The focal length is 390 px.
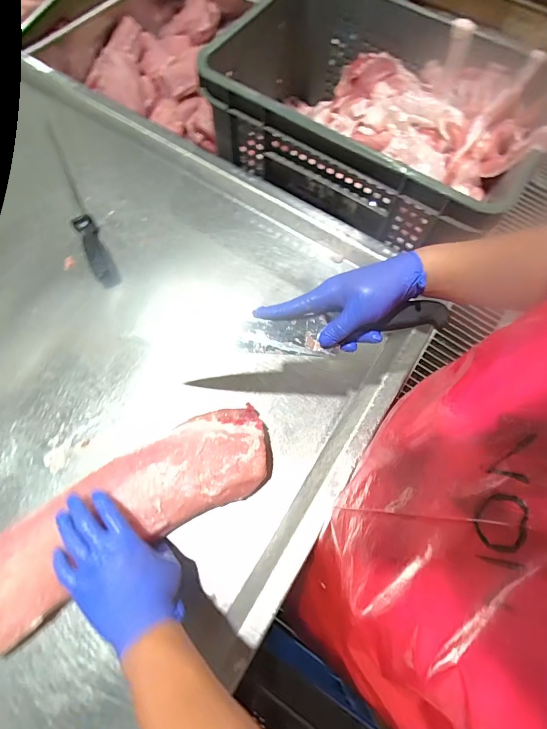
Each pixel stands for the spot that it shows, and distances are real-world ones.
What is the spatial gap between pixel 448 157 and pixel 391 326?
436mm

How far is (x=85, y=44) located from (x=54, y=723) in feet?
5.194

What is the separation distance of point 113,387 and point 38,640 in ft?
1.067

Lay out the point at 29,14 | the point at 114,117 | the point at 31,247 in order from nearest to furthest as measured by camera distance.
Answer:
the point at 31,247 → the point at 114,117 → the point at 29,14

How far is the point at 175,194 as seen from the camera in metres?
0.685

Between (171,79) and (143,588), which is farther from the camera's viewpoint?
(171,79)

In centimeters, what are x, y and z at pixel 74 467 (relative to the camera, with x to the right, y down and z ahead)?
(-27.7, 14.3, 53.9)

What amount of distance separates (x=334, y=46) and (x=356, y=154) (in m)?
0.410

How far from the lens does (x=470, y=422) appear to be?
10.60 inches

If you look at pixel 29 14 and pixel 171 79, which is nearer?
pixel 171 79

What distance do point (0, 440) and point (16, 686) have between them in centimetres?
30.2

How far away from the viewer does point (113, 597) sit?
1.301ft

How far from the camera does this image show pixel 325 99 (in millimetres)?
850

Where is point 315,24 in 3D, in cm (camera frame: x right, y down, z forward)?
(8.3, -66.7, 75.7)

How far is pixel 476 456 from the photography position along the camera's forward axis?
25.0 centimetres

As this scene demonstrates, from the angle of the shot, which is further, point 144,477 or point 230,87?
point 230,87

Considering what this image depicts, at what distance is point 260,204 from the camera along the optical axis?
0.676m

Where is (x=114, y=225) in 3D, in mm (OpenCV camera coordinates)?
(-273, -240, 665)

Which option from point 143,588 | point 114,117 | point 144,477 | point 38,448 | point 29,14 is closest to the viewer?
point 143,588

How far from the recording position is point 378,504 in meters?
0.335

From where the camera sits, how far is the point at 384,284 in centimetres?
39.8

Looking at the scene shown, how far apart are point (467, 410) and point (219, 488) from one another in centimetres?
31.5

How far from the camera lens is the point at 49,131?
72.3cm
